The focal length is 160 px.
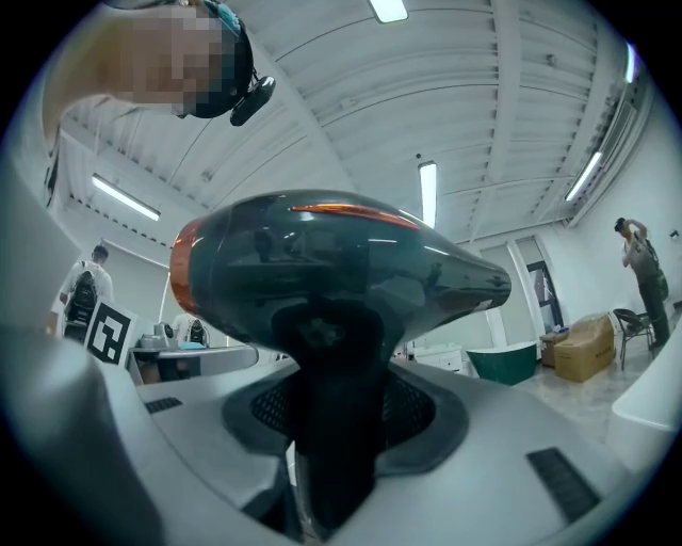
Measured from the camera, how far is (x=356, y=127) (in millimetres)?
1213

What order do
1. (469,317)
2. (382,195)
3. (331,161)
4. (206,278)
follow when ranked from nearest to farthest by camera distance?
(206,278) → (331,161) → (382,195) → (469,317)

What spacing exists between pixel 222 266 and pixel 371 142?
1922mm

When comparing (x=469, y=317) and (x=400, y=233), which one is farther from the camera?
(x=469, y=317)

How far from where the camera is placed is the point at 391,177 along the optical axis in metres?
1.79

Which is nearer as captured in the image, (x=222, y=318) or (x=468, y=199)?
(x=222, y=318)

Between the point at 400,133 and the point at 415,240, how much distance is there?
194.6cm

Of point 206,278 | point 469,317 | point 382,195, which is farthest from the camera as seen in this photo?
point 469,317

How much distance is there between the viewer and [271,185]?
5.683 ft

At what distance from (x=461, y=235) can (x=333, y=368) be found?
12.560ft

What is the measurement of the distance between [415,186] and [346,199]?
2387 mm

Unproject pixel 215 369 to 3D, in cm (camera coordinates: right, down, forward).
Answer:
(-13.8, 10.0, 13.1)

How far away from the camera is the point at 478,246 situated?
111.18 inches

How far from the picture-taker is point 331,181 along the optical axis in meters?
1.81

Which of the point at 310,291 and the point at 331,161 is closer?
the point at 310,291

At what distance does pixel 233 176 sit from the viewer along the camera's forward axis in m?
1.50

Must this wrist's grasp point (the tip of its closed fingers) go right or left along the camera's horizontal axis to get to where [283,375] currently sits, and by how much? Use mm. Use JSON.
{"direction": "left", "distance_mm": 20}

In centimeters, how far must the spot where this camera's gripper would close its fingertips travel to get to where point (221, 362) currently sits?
14.0

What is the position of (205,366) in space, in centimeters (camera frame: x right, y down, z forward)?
(-14.5, 9.4, 12.3)

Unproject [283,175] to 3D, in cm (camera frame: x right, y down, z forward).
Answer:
(-70.6, -118.6, 164.3)

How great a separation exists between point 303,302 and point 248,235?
3.7 centimetres

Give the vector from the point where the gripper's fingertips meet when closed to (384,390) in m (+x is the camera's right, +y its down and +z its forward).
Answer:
(0.025, 0.000, -0.043)

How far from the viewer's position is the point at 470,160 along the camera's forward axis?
144.7 centimetres

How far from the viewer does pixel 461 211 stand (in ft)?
7.70

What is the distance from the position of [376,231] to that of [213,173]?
2.36m

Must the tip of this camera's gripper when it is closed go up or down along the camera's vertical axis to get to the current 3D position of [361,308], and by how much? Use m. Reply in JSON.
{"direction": "up", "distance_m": 0.040}

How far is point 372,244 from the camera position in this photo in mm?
62
